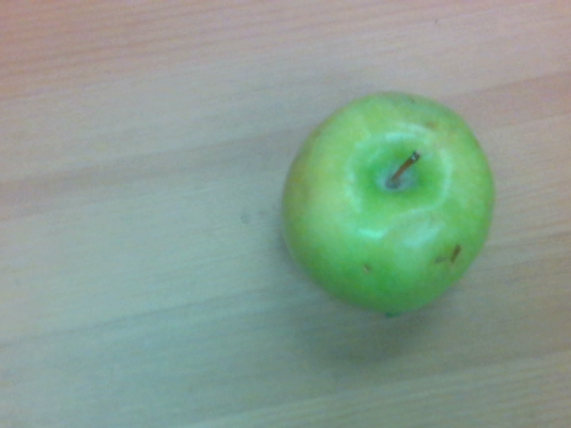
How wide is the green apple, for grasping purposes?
0.066 meters
